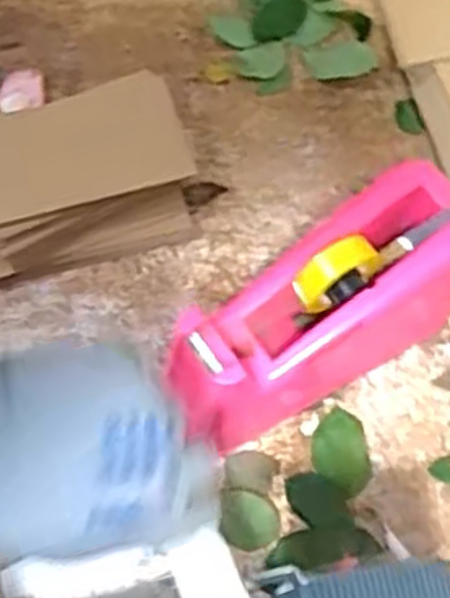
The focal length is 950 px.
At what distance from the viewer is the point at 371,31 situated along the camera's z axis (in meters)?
0.71

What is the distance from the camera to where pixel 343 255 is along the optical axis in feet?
1.77

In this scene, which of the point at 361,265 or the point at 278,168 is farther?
the point at 278,168

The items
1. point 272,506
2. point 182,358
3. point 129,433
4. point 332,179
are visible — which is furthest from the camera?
point 332,179

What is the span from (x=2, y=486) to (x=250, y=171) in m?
0.35

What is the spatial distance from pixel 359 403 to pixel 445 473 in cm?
6.8

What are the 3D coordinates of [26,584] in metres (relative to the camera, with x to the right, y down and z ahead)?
(-0.113, 0.163, 0.545)

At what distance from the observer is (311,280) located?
0.54m

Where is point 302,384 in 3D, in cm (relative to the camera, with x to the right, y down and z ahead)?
(4.6, 5.0, 55.9)

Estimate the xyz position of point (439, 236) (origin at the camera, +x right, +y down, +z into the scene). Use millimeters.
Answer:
(122, -36, 538)

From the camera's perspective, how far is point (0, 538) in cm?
36.9

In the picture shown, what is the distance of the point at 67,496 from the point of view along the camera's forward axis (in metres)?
0.37

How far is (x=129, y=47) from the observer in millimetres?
709

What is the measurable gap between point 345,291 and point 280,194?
0.14m

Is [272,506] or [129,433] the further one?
[272,506]

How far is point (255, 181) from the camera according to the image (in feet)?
2.17

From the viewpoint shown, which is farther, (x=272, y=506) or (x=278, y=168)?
(x=278, y=168)

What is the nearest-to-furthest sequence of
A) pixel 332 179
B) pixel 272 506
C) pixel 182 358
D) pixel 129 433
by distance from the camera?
pixel 129 433, pixel 182 358, pixel 272 506, pixel 332 179

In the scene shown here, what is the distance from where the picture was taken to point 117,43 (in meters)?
0.71

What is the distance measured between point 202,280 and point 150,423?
268 mm

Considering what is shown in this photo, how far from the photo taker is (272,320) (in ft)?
1.79

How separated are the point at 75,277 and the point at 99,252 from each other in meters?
0.02

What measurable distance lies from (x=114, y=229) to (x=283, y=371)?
6.31 inches
